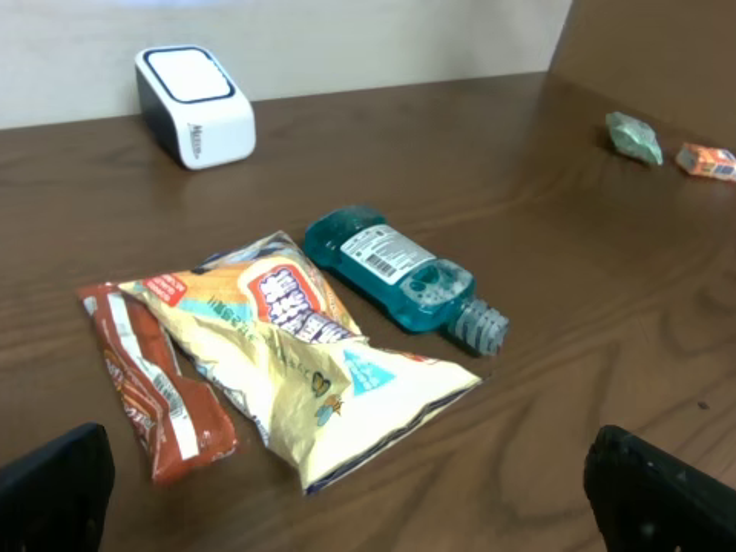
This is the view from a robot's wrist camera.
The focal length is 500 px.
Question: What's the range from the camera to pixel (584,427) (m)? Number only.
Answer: 0.341

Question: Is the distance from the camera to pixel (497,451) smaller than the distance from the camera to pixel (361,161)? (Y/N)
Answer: Y

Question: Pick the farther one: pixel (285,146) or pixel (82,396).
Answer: pixel (285,146)

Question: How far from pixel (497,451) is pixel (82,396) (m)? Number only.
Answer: 0.256

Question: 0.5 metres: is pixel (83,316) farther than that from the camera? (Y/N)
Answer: N

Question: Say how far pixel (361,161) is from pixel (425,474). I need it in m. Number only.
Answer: 0.391

